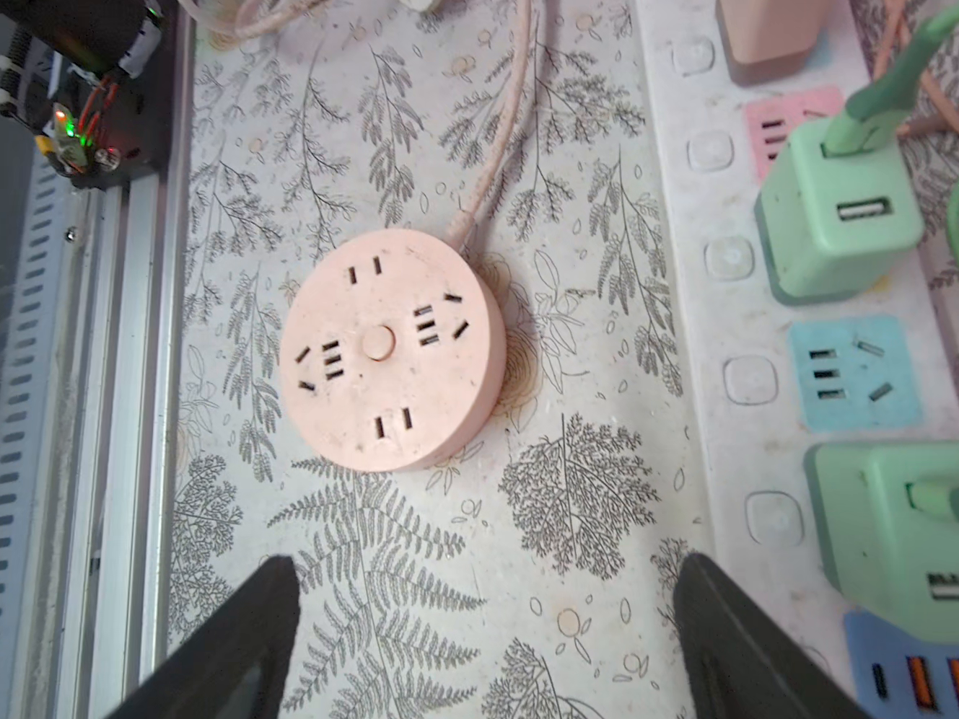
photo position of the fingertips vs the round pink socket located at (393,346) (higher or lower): Lower
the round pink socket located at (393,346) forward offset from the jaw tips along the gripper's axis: 11.8 centimeters
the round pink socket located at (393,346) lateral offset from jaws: Left: 3.7 centimeters
